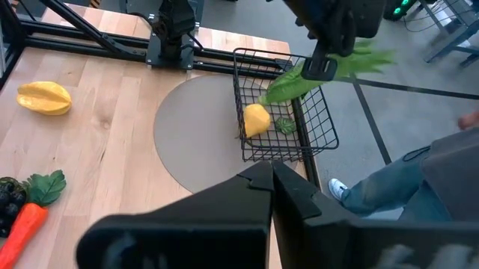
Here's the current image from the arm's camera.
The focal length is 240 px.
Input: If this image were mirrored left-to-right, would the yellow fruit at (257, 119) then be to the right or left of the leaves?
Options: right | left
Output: right
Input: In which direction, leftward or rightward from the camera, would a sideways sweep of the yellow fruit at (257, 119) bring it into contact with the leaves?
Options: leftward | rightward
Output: rightward
